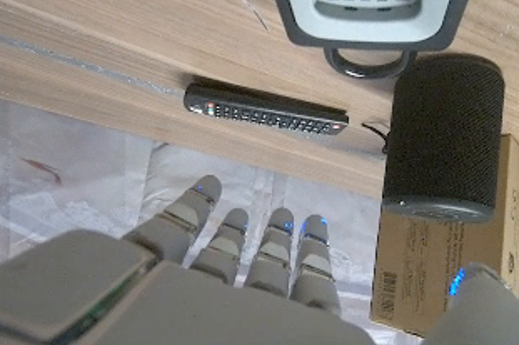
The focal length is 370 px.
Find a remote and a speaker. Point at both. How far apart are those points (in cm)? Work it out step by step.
Remote: pixel (217, 99), depth ~ 36.4 cm
Speaker: pixel (439, 187), depth ~ 25.2 cm
Offset across the image ~ 19.2 cm
Depth offset = 36.4 - 25.2 = 11.2 cm
Straight-line distance = sqrt(offset across the image**2 + depth offset**2) = sqrt(19.2**2 + 11.2**2) = 22.2 cm
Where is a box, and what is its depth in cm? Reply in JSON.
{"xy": [428, 247], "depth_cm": 41.5}
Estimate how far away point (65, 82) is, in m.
0.446
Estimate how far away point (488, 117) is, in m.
0.258
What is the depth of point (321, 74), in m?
0.320
